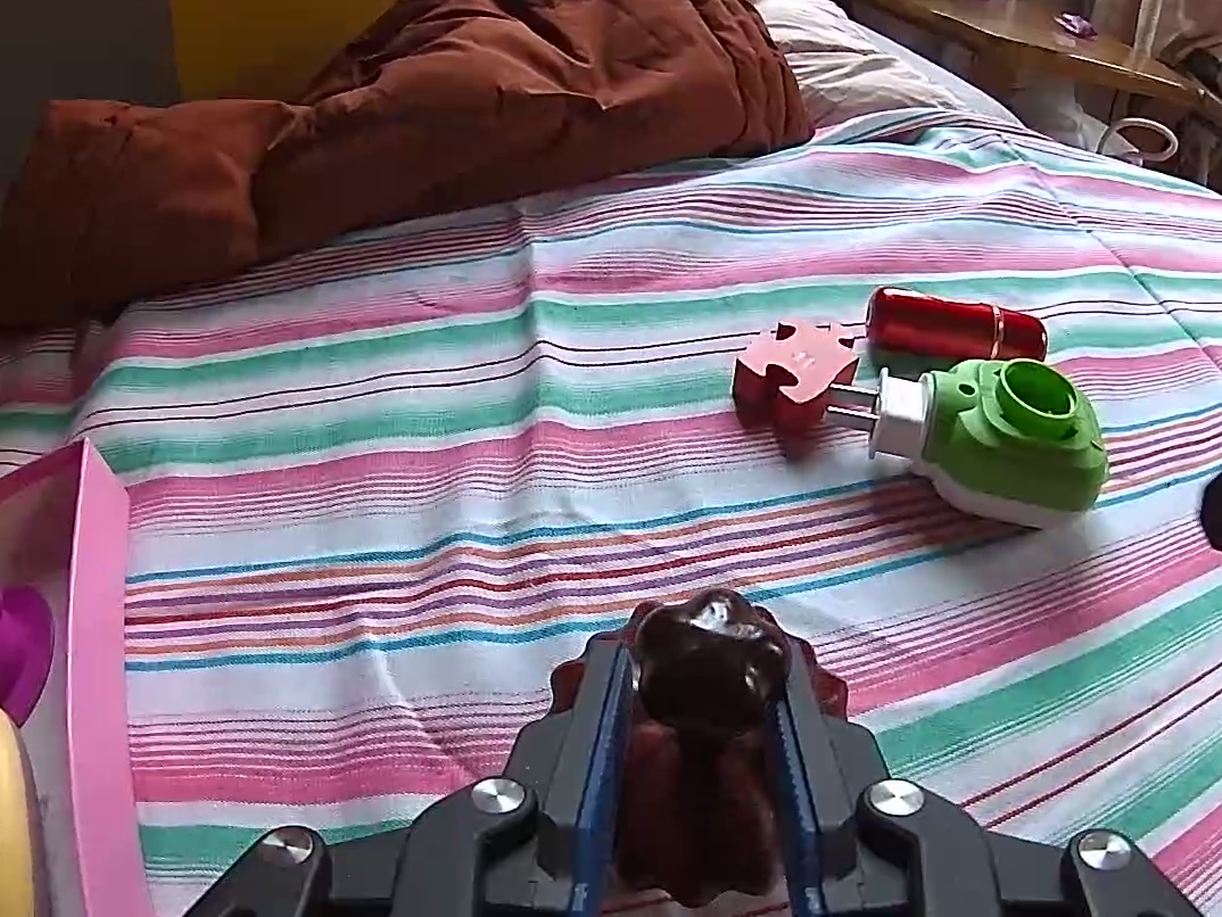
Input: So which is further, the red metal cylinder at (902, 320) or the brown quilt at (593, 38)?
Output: brown quilt
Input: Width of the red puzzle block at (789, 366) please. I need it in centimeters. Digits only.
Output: 3.8
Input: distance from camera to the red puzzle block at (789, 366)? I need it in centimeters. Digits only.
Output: 23.0
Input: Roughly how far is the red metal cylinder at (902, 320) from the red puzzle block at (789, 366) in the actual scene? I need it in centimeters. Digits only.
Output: 5.5
